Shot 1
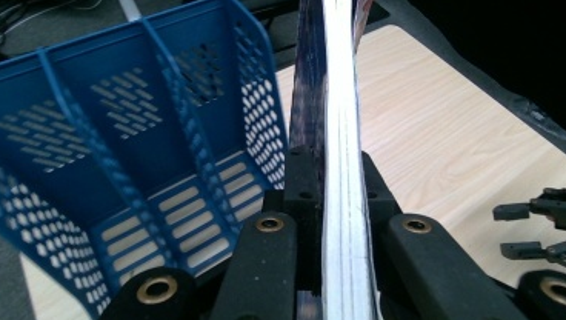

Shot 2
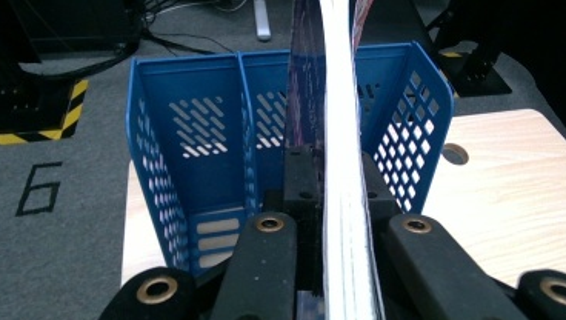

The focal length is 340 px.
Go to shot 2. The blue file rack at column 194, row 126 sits 345 millimeters from the camera.
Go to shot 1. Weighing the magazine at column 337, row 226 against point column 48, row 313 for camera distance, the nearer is the magazine at column 337, row 226.
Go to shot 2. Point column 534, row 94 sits 1573 millimeters from the camera.
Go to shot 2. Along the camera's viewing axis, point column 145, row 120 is 282 millimeters out.
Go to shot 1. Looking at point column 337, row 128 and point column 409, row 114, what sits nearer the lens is point column 337, row 128.
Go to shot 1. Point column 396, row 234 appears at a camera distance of 70 millimeters.
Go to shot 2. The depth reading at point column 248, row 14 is 1960 millimeters.
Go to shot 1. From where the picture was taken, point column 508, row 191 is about 519 millimeters away.
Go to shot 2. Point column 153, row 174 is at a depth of 281 millimeters.
